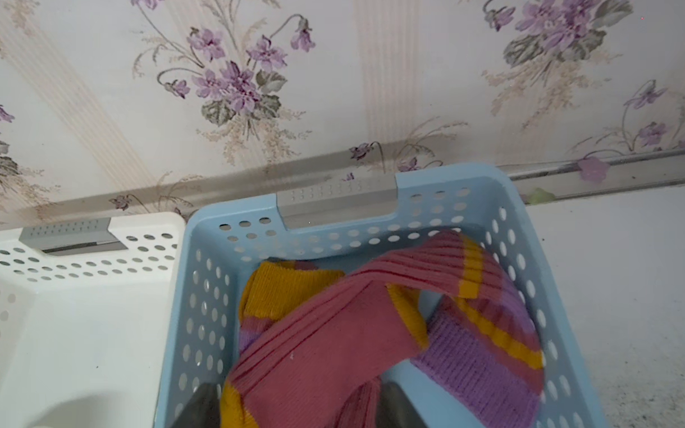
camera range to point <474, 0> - 236 millimetres
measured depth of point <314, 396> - 243 millimetres
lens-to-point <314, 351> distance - 249 millimetres
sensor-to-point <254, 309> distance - 274 millimetres
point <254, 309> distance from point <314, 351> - 55 millimetres
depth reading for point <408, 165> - 359 millimetres
